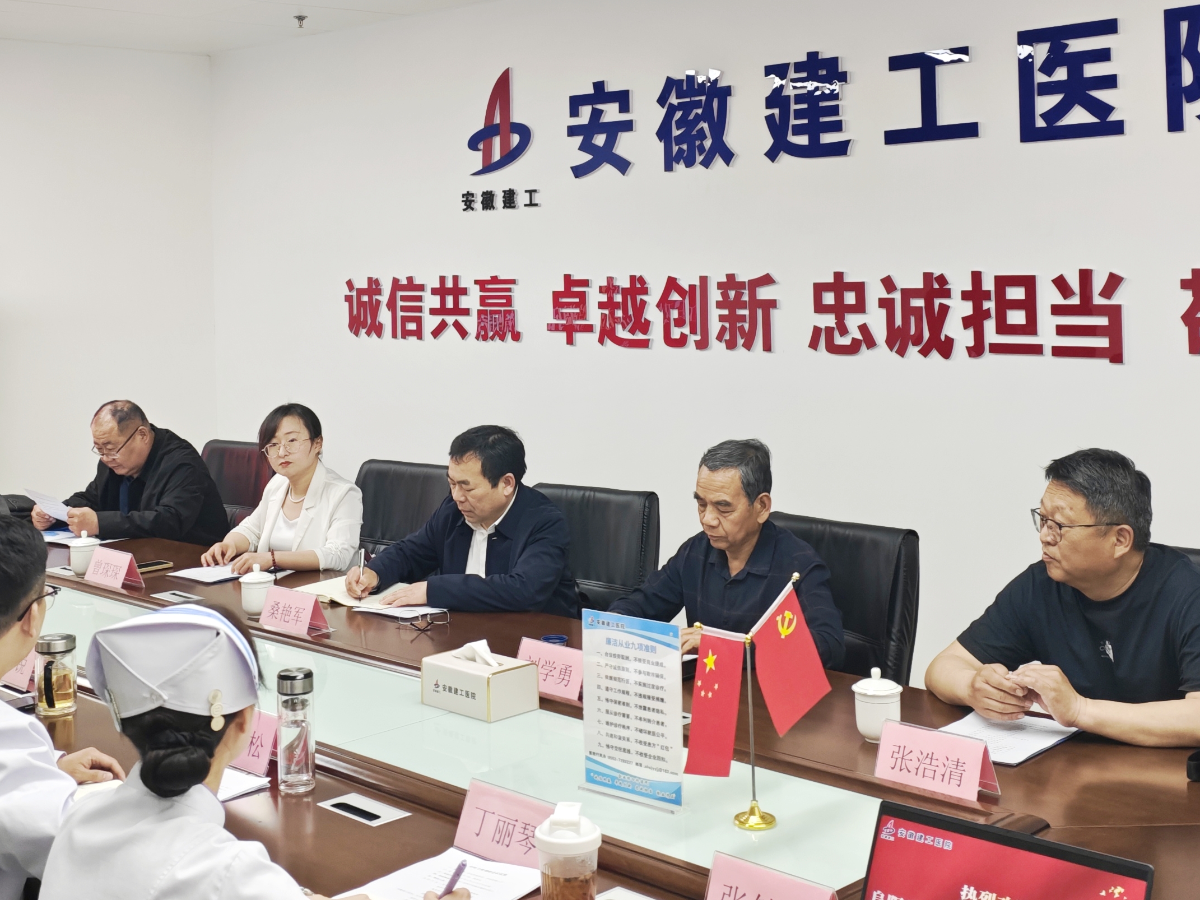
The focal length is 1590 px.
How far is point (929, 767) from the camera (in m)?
2.734
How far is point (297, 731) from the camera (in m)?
2.872
